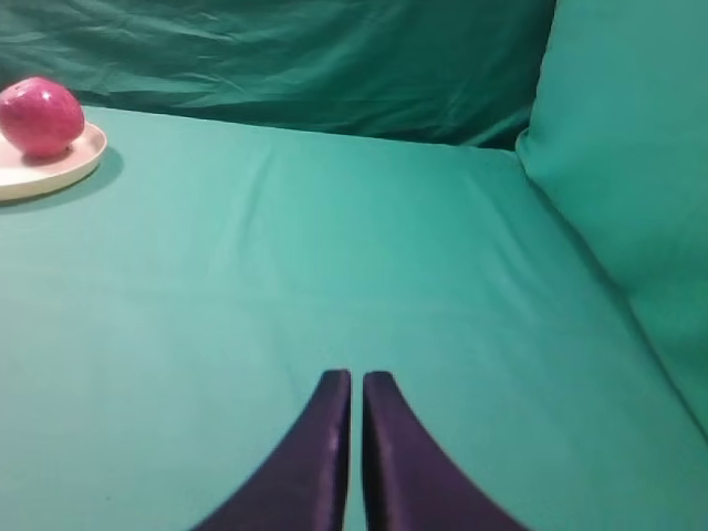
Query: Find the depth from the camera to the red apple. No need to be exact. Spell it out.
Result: Fifty-five centimetres
